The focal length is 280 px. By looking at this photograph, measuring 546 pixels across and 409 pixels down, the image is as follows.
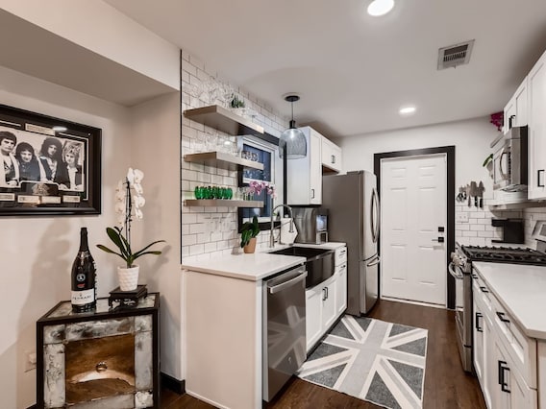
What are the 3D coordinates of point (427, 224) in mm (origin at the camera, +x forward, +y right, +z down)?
(4009, 2120, 272)

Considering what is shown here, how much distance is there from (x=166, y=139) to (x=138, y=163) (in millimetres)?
367

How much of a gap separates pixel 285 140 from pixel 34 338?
2519 mm

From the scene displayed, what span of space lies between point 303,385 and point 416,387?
0.83 metres

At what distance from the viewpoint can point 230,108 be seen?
2.36m

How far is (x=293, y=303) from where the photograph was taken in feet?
7.06

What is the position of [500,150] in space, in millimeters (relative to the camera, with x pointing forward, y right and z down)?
(2372, 1831, -439)

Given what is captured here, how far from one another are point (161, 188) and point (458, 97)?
3.07 metres

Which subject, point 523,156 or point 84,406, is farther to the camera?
point 523,156

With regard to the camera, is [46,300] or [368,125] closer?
[46,300]

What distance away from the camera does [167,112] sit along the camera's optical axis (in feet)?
6.92

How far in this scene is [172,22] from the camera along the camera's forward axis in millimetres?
1756

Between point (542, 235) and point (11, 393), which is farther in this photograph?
point (542, 235)

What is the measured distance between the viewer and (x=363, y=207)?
3.51 meters

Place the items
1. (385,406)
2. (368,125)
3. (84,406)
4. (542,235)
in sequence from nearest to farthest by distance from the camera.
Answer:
(84,406), (385,406), (542,235), (368,125)

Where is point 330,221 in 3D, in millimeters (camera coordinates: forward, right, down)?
(3701, 731, 217)

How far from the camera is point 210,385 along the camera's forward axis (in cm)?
192

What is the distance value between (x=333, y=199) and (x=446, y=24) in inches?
84.9

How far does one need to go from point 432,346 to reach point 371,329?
1.87 ft

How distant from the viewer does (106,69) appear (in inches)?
67.2

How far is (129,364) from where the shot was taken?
1724mm

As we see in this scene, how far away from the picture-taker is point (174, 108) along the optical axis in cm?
208

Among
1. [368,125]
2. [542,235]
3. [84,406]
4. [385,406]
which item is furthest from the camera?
[368,125]
